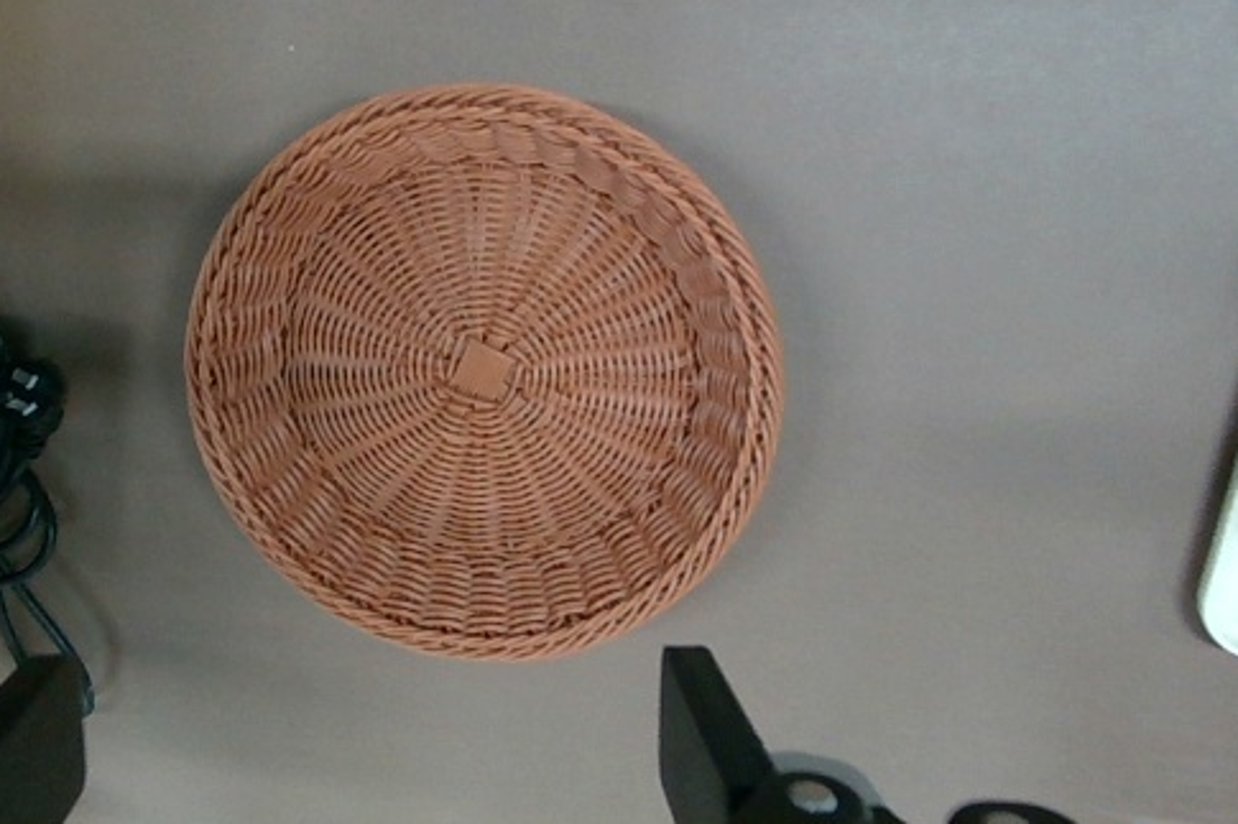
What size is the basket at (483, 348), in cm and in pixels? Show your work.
Actual size ≈ 28.9 cm
Edges: (187, 373), (779, 373)
Size in the image = 779 - 187 = 592 px
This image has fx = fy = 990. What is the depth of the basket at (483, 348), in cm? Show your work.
Distance = focal length · actual size / size in the image = 990 · 28.9 / 592 = 48.3 cm
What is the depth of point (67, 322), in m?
0.56
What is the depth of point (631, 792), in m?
0.59
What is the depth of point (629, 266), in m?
0.50
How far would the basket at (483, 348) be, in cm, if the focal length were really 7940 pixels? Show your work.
Distance = focal length · actual size / size in the image = 7940 · 28.9 / 592 = 387.6 cm
